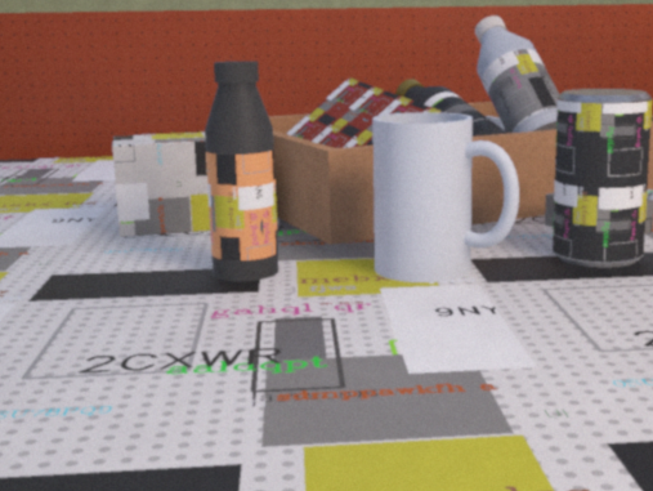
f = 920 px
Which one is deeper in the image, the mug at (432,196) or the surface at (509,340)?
the mug at (432,196)
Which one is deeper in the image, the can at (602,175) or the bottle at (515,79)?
the bottle
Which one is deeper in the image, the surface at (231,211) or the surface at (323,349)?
the surface at (231,211)
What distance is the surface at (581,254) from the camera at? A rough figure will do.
roughly 65 cm
